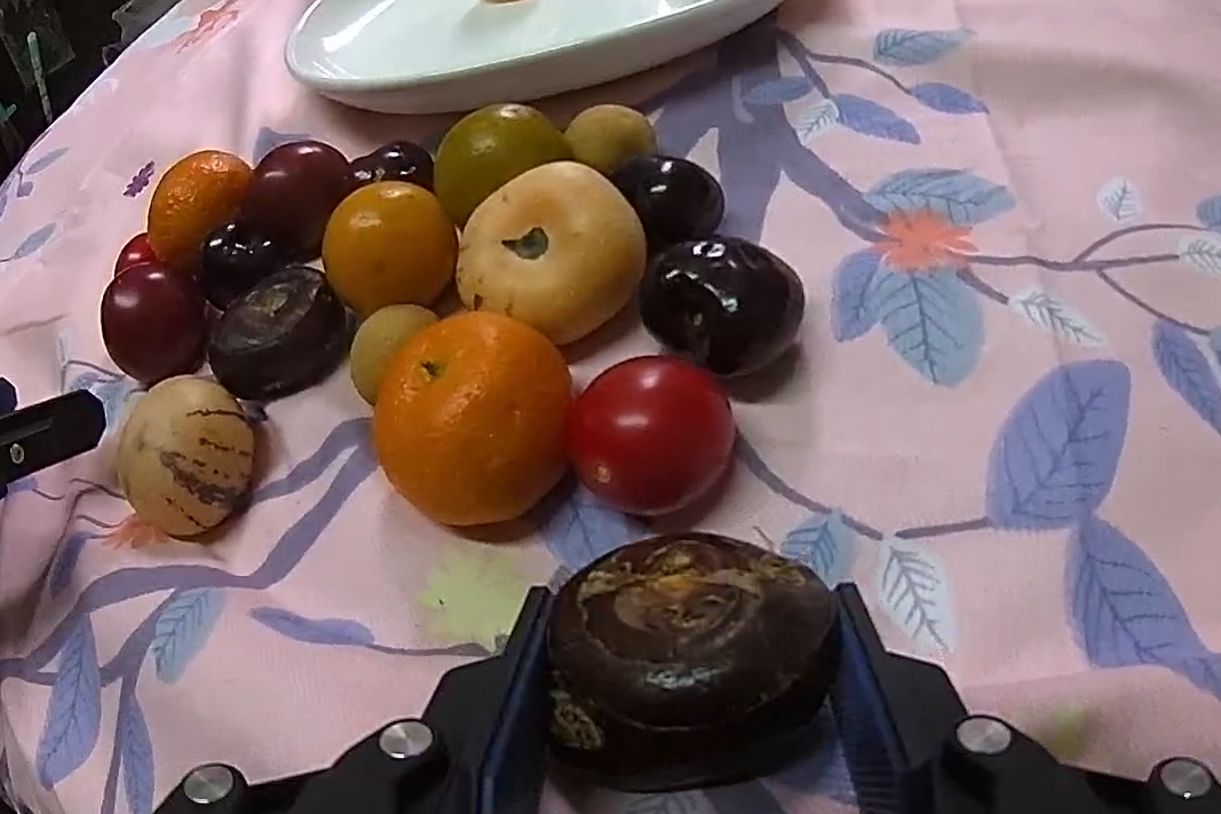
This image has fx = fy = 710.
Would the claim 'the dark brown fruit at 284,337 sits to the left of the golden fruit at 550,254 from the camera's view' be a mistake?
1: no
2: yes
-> 1: no
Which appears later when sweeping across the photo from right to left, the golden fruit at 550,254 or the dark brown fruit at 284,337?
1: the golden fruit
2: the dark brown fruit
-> 2: the dark brown fruit
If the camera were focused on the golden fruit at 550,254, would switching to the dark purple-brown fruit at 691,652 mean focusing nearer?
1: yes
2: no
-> 1: yes
